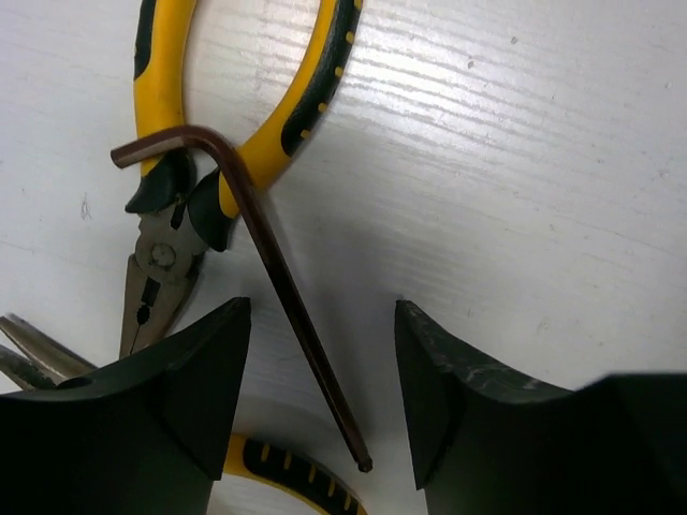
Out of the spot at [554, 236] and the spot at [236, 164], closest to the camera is the spot at [236, 164].
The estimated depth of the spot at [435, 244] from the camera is 5.7 inches.
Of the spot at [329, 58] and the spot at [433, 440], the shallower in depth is the spot at [433, 440].
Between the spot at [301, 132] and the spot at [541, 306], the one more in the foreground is the spot at [301, 132].
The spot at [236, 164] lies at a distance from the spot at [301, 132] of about 0.8 inches.
